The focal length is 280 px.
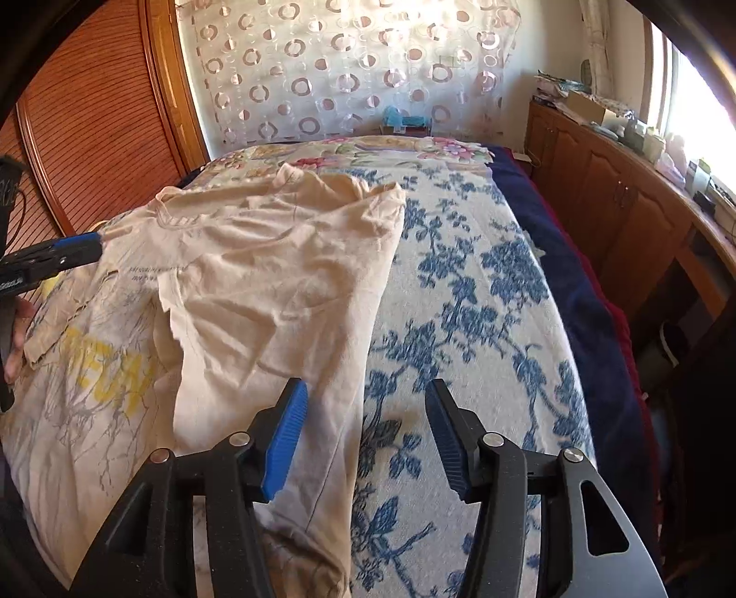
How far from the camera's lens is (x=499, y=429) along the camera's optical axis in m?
0.115

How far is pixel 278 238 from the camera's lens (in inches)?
8.44

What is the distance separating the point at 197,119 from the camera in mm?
1524

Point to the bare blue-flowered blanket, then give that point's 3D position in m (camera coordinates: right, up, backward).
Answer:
[483,285], at (0.076, 0.019, -0.173)

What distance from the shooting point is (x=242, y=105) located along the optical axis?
150.5 centimetres

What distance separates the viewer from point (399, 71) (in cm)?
131.2

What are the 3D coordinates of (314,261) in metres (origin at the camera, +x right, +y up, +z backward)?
(-0.035, 0.037, -0.190)

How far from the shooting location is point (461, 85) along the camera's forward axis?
1.310 meters

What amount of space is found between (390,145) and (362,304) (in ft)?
3.824

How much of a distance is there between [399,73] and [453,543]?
6.768 feet

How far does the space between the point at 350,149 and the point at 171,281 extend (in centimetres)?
110.3

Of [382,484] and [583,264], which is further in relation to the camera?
[583,264]

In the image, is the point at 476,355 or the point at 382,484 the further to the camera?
the point at 476,355

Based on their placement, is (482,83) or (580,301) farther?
(482,83)

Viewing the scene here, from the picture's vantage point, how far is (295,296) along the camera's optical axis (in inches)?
6.73

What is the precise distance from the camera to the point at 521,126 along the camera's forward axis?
1.442 metres

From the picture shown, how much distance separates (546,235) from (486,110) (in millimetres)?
1425

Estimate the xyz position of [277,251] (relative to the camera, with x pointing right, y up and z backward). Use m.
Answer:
(-0.067, 0.048, -0.204)
